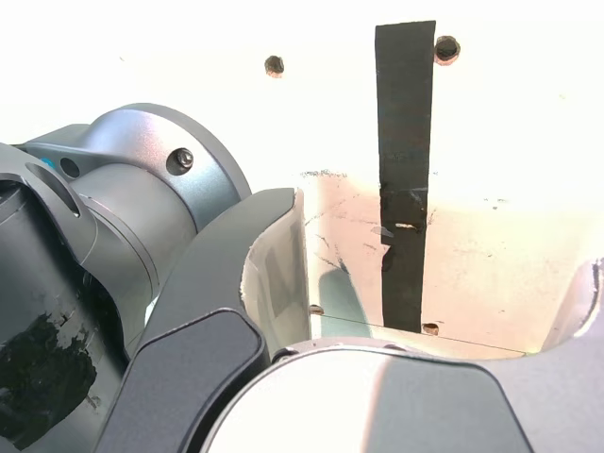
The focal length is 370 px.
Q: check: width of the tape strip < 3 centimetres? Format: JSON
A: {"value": true}
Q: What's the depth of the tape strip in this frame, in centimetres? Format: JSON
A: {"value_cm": 15.4}
